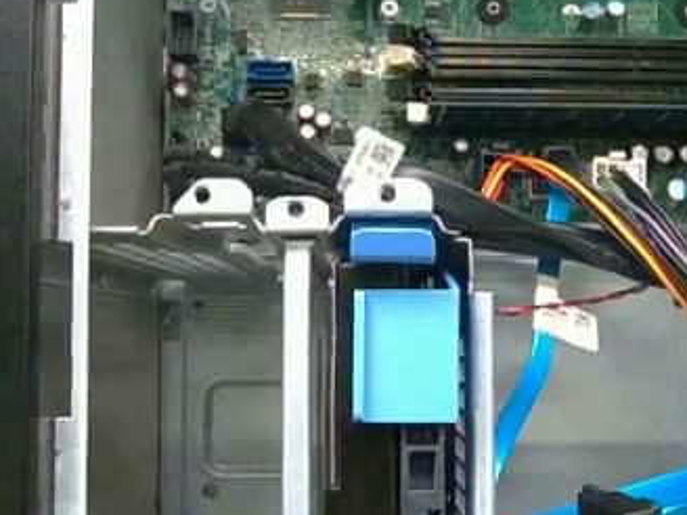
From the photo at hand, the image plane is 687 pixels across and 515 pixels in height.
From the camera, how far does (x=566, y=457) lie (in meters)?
0.314

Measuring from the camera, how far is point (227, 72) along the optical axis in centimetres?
31.0

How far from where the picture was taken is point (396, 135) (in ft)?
1.007

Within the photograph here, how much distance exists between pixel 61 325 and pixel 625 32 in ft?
0.790

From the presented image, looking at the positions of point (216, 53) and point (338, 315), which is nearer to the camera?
point (338, 315)

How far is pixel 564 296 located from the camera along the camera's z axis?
265 millimetres

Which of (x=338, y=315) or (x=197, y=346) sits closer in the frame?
(x=338, y=315)

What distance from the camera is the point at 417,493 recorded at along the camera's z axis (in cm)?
16.4

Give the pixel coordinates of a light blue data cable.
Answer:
(671,509)

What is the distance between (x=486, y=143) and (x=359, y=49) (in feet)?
0.193

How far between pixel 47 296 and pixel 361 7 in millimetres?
198

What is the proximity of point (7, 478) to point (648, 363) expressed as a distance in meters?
0.247

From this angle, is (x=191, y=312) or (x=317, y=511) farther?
(x=191, y=312)

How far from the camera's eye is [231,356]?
1.040 feet

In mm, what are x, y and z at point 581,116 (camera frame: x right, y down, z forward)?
(82, -48, 284)

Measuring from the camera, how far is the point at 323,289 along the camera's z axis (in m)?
0.172

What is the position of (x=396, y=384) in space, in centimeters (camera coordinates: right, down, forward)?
(1.0, 2.5, 16.0)

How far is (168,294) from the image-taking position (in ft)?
1.041
